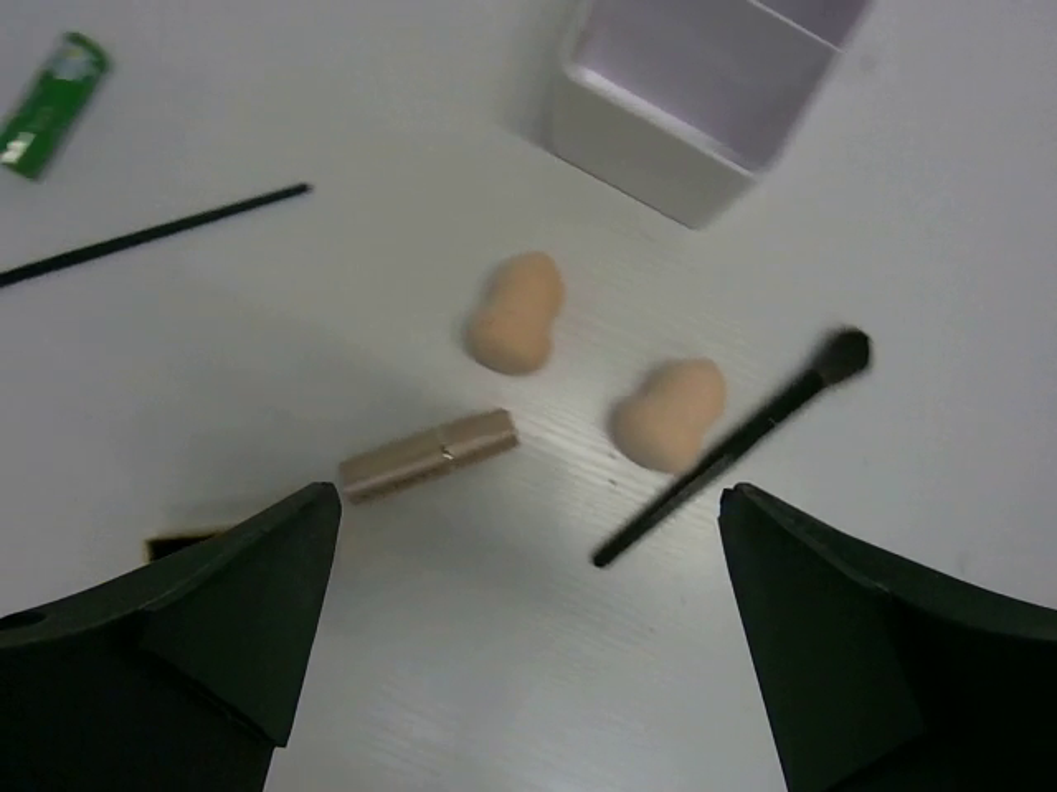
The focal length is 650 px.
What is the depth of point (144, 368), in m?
0.296
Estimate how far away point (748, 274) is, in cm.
32.4
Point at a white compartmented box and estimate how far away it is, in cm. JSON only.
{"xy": [694, 99], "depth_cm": 30.2}
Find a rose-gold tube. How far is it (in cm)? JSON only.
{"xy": [426, 457], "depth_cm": 28.8}
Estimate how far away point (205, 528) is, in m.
0.293
